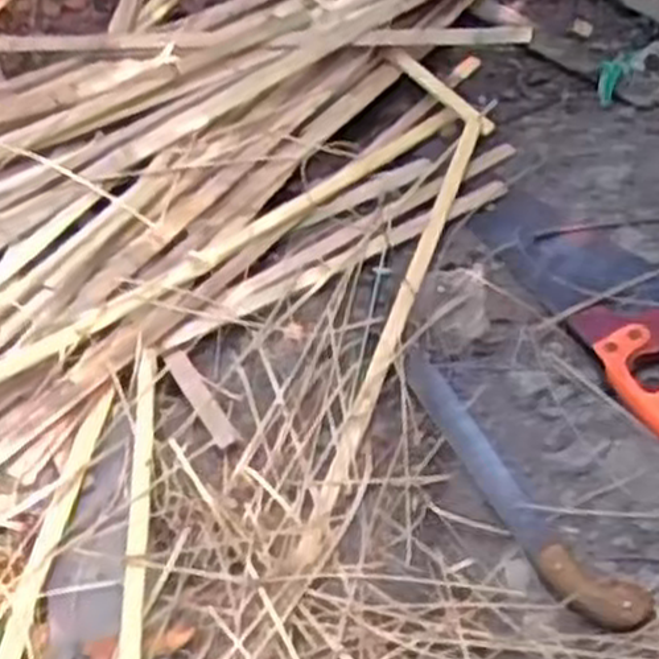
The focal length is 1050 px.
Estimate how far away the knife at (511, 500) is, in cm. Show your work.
Edges: (403, 366), (644, 625)
Real size across the view ≈ 30.4 cm
Size in pixels = √((644 − 403)² + (625 − 366)²) = 354 px
Distance from the camera = focal length × real size ÷ size in pixels = 1050 × 30.4 ÷ 354 = 90.2 cm
